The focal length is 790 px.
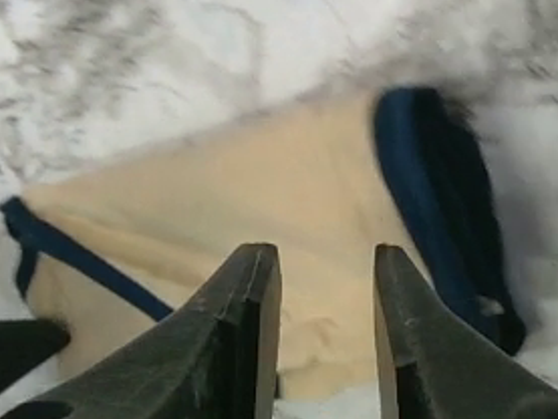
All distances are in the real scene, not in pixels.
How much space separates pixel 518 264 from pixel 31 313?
0.23m

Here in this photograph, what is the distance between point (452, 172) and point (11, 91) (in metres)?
0.21

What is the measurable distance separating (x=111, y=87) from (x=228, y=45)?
2.45 inches

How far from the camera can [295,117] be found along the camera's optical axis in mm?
232

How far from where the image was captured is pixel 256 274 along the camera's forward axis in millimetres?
126

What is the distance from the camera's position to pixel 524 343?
205 mm

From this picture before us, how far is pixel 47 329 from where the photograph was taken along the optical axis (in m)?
0.33

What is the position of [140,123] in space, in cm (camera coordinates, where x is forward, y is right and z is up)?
(28.2, -4.8, 3.0)

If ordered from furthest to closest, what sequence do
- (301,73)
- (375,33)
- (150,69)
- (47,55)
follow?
1. (47,55)
2. (150,69)
3. (301,73)
4. (375,33)

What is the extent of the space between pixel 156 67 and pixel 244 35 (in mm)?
44

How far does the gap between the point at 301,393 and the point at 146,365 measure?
0.17 meters

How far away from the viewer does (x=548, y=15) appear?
0.569ft

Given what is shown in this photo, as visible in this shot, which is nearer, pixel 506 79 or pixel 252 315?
pixel 252 315

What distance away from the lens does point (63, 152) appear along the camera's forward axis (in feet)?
1.04

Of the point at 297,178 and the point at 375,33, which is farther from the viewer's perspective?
the point at 297,178

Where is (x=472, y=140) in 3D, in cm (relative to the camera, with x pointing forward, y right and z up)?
(19.5, 4.9, 1.8)

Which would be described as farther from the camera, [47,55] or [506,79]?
[47,55]

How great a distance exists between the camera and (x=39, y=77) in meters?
0.31

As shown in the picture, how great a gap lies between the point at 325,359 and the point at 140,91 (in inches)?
4.39

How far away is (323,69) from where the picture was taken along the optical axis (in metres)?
0.22

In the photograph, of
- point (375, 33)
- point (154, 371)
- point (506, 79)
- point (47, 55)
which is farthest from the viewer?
point (47, 55)

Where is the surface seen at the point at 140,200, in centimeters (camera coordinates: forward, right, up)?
(27.9, -4.7, 0.3)

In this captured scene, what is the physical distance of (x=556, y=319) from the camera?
0.644ft
